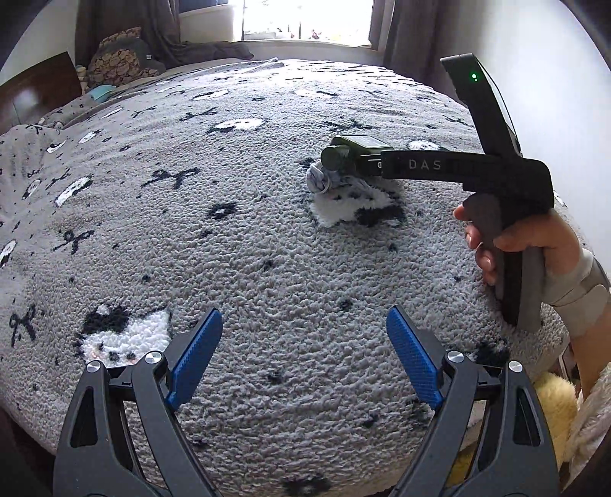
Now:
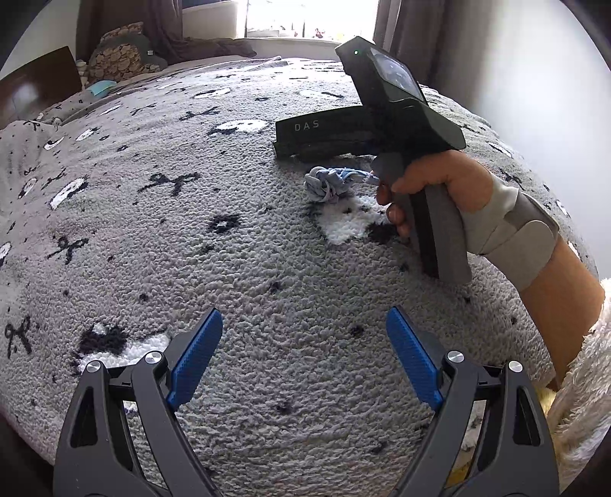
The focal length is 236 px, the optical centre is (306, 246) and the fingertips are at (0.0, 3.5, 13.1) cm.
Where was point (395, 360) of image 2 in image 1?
[384, 333]
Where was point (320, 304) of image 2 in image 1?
[310, 279]
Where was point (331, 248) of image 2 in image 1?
[321, 230]
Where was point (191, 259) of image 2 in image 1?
[191, 242]
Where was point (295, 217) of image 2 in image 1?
[288, 204]
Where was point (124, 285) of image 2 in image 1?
[128, 269]
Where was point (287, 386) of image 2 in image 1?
[278, 356]
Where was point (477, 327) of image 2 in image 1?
[468, 304]
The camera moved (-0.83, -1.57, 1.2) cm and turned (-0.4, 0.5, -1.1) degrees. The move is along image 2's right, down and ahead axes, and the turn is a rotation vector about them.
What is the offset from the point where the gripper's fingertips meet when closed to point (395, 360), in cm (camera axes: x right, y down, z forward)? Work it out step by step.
In image 1: (384, 333)
Lens distortion: too large to triangulate
Estimated depth ≈ 12.9 cm
Right of the camera ≈ 5.7 cm
Down from the camera ≈ 7.2 cm
From the fingertips = (right, down, depth) − fingertips = (5.7, 7.2, 12.9) − (0.0, 3.5, 13.1) = (5.7, 3.7, -0.2) cm
Between the fingers? no
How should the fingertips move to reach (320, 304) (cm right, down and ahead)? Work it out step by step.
In image 1: (310, 279)
Lens distortion: small
Without the rotation = (310, 279) rotated by (0.4, -0.5, 1.1) degrees = (307, 277)
Shift in y = 277 − 304 = -27 px
Pixels from centre = 277 − 246 = 31 px
Depth = (focal length × move down − pixels from centre × move ahead) / shift = (236 × (-1.57) − 31 × 1.2) / (-27) = (-370.52 − 37.2) / (-27) = -407.72 / (-27) = 15.1 cm
Right of the camera = (x − centre x) × depth / focal length = (320 − 306) × 15.1 / 236 = 0.9 cm
Down from the camera = (y − centre y) × depth / focal length = (304 − 246) × 15.1 / 236 = 3.7 cm
From the fingertips = (right, down, depth) − fingertips = (0.9, 3.7, 15.1) − (0.0, 3.5, 13.1) = (0.9, 0.2, 2.0) cm
Between the fingers? no
